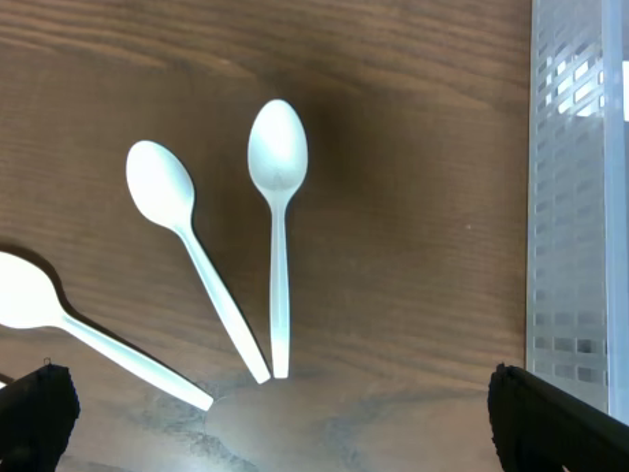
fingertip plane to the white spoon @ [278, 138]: 8.1 inches
